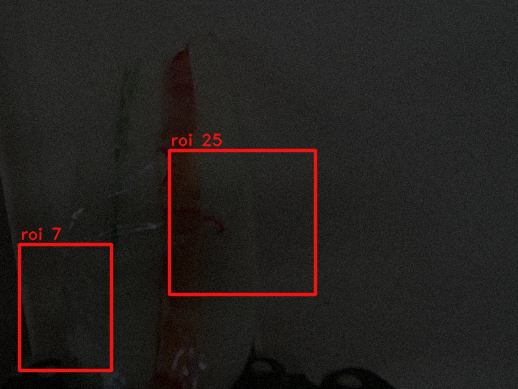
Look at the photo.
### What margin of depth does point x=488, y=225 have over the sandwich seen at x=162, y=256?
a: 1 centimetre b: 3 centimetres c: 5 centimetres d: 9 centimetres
d: 9 centimetres

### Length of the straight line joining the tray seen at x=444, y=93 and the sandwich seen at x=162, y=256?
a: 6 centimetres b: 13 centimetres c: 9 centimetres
b: 13 centimetres

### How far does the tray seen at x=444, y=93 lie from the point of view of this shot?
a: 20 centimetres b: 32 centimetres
a: 20 centimetres

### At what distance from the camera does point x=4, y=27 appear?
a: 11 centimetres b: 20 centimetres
b: 20 centimetres

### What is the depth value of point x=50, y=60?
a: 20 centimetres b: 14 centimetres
a: 20 centimetres

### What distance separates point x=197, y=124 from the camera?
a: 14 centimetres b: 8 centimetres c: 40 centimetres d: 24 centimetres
a: 14 centimetres

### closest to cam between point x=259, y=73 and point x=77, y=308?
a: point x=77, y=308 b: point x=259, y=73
a: point x=77, y=308

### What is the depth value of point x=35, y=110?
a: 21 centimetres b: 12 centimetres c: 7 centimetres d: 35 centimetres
a: 21 centimetres

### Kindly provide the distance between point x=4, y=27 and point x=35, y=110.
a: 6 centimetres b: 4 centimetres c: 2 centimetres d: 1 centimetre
b: 4 centimetres

